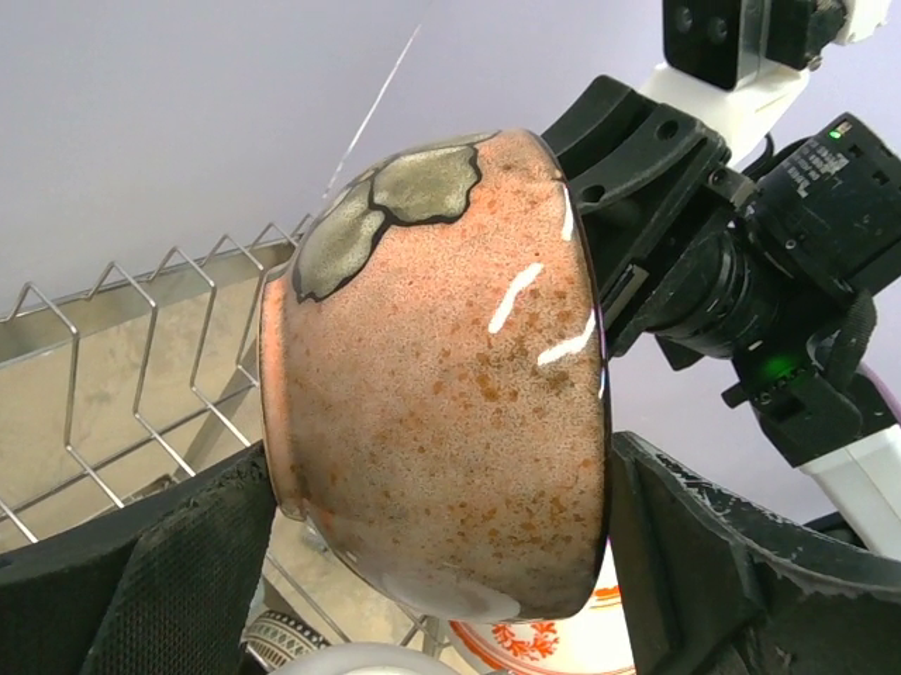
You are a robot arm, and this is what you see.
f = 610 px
What's the distance to the speckled bowl from the camera position, in centimetres? -> 10.8 centimeters
Need the speckled bowl's length. Answer in centimetres. -> 10.3 centimeters
How far does the speckled bowl at (434, 350) sit from the dish rack at (61, 407), in centimetres? -> 61.7 centimeters
Give me the depth of the dish rack. Answer in centimetres. -> 57.7 centimeters
